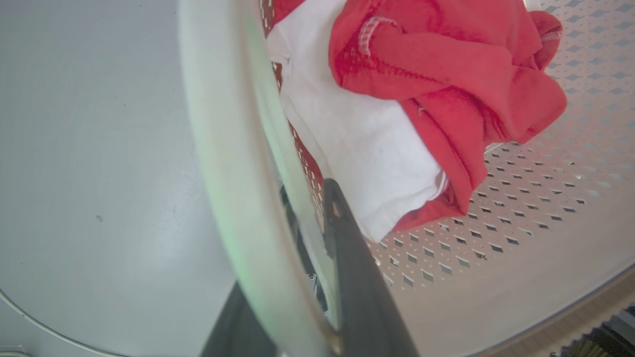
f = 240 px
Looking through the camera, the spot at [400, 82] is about 13.3 cm away.
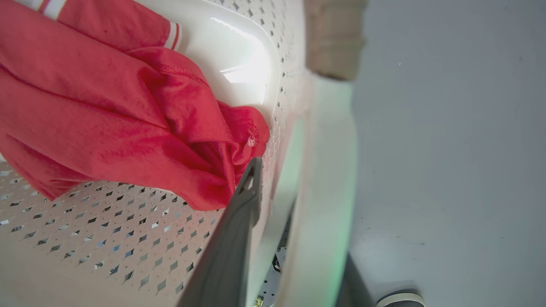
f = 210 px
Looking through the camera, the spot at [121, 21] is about 16.8 cm away.
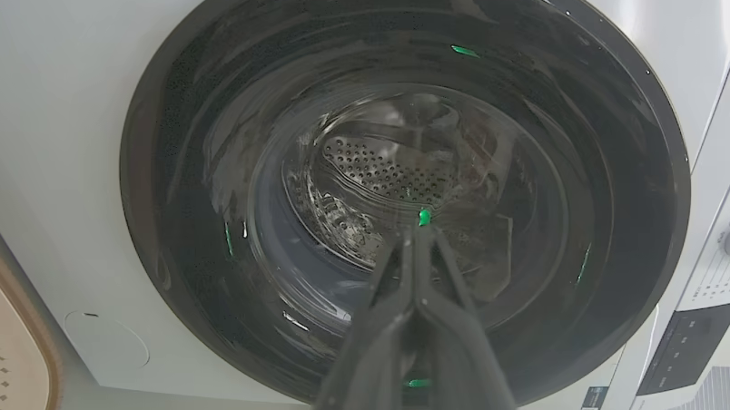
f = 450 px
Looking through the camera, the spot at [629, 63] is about 30.6 cm away.
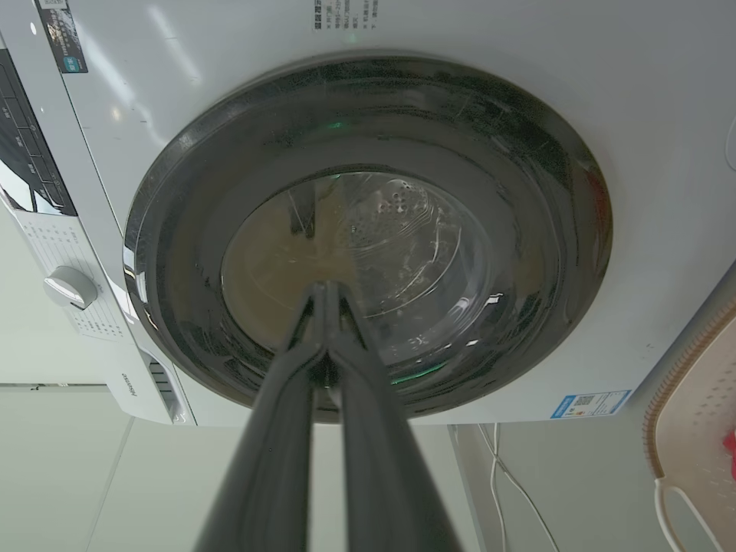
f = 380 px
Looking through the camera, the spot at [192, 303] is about 40.6 cm away.
